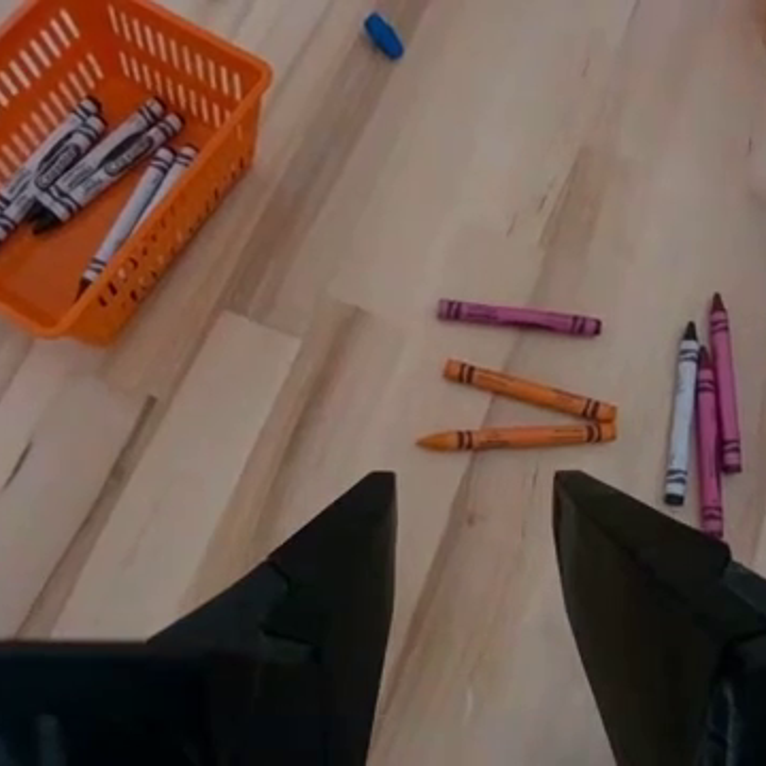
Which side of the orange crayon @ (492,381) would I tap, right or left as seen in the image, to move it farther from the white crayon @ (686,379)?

right

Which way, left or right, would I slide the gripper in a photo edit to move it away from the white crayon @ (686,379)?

left

